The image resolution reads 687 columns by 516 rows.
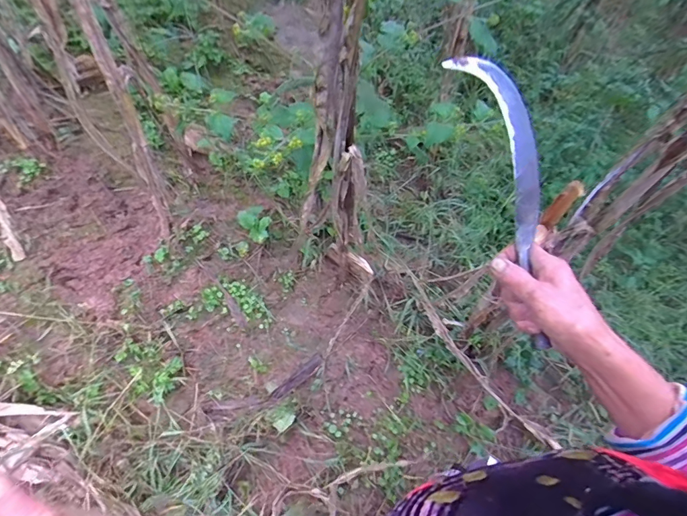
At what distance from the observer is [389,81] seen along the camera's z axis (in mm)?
1697

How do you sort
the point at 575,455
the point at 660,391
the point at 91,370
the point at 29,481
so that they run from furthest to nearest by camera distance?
1. the point at 91,370
2. the point at 29,481
3. the point at 660,391
4. the point at 575,455

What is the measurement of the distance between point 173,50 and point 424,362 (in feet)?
4.72

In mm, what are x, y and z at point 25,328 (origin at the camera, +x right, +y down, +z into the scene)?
(-831, 184, 1030)

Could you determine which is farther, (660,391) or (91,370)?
(91,370)

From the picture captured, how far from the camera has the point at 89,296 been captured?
1098 mm

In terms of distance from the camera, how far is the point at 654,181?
25.35 inches

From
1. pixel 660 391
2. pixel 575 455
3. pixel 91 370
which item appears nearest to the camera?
pixel 575 455

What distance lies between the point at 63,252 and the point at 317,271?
723 mm

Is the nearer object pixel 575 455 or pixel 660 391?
pixel 575 455

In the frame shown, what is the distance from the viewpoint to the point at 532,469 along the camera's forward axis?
0.30 m

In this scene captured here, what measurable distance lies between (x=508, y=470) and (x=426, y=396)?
0.91 m

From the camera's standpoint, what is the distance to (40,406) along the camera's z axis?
0.95 metres

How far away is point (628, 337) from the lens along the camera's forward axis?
132.1cm

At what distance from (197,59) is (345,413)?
1402 mm

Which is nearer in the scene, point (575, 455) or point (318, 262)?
point (575, 455)

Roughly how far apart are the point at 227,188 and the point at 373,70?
84.0 cm

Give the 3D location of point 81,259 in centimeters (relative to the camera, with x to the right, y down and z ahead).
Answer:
(-75.2, 0.5, 113.1)

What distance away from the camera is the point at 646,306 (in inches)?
52.67

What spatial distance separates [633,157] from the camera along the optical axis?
0.63 m

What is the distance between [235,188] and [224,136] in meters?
0.39

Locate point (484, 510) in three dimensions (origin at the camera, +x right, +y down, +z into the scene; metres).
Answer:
(0.094, 0.169, 0.263)

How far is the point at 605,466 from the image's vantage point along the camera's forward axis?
0.911 ft
